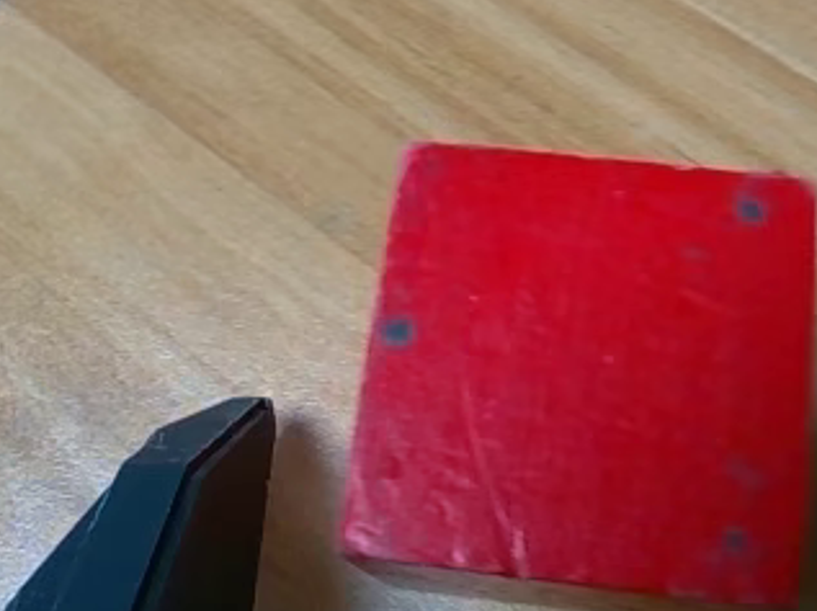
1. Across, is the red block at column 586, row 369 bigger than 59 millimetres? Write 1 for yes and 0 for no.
0
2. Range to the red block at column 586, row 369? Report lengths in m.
Maybe 0.102 metres.
